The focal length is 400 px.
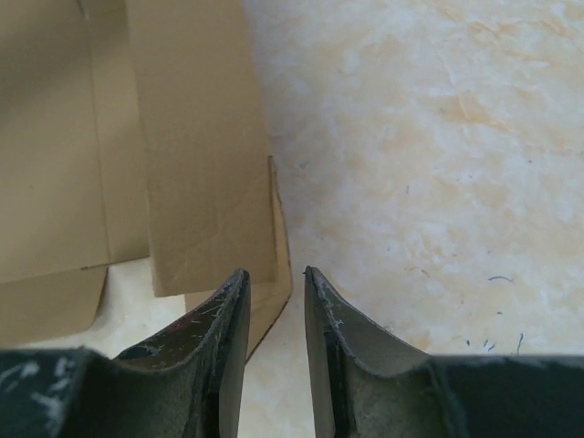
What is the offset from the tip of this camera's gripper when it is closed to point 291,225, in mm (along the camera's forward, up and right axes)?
(188, 16, 5)

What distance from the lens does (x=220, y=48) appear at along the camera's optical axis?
19.4cm

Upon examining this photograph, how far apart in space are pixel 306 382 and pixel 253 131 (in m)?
0.21

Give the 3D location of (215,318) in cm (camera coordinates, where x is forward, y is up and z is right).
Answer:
(9.4, -2.4, -1.8)

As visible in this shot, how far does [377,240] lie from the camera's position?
0.33 meters

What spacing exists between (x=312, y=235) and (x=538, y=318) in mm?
192

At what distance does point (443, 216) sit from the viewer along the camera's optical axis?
335 millimetres

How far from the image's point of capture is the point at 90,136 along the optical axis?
0.36 m

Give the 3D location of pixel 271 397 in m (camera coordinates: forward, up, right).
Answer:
(0.304, -0.138, -0.016)

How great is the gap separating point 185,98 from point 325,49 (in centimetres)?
23.9

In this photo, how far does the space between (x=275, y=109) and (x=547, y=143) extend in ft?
0.80

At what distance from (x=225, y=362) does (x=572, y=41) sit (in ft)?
1.46

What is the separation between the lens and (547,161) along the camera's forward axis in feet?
1.13

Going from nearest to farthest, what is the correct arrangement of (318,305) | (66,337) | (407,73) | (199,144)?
(318,305), (199,144), (66,337), (407,73)

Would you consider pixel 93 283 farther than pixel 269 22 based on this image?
No

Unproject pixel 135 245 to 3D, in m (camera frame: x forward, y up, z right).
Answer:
(0.336, -0.022, -0.135)

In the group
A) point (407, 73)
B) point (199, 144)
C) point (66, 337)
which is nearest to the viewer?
point (199, 144)

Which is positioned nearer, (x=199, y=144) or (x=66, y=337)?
(x=199, y=144)

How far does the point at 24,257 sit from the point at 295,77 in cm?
29.0

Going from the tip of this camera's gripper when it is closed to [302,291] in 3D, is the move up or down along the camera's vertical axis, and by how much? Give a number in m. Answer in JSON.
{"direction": "down", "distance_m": 0.038}

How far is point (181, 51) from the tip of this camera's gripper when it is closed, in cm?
11.6

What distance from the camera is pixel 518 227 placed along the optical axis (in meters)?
0.33

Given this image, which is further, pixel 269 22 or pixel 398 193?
pixel 269 22

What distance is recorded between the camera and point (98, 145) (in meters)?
0.36

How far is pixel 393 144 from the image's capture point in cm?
35.2

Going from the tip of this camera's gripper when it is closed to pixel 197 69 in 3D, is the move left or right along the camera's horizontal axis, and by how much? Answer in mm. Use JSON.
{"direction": "left", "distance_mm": 39}

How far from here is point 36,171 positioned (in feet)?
1.17
